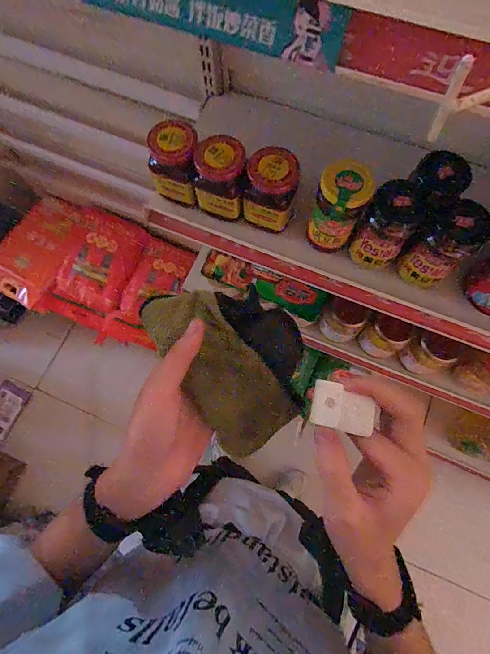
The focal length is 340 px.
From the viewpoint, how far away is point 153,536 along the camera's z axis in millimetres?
331

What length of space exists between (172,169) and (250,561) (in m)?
0.495

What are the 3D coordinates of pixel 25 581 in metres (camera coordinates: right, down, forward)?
(-0.185, 0.214, 0.284)

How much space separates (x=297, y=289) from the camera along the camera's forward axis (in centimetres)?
68.9

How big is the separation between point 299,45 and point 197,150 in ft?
0.839

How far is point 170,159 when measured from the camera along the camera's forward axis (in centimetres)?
47.2

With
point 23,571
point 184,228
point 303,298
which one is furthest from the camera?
point 303,298

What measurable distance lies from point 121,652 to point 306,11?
44.9cm

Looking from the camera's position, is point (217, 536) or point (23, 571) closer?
point (23, 571)

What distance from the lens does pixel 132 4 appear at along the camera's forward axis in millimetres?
245

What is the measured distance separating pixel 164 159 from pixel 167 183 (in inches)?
1.62

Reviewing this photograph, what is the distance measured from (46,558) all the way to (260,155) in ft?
1.632

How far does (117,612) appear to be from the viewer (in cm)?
27.9

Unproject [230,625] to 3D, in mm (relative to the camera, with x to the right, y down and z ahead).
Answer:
(-12, 245, 278)

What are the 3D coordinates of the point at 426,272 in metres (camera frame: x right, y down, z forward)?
(0.247, -0.075, 0.460)

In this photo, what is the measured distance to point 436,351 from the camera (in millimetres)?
704

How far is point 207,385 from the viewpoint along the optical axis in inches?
10.04

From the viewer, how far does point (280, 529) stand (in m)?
0.449

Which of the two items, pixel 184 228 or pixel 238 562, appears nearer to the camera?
pixel 238 562

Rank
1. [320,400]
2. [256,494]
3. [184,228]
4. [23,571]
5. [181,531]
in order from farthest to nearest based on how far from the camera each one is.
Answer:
1. [184,228]
2. [256,494]
3. [181,531]
4. [23,571]
5. [320,400]

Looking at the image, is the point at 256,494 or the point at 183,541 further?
the point at 256,494

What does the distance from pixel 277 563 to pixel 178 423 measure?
0.719 ft

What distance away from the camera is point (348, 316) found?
2.355 ft
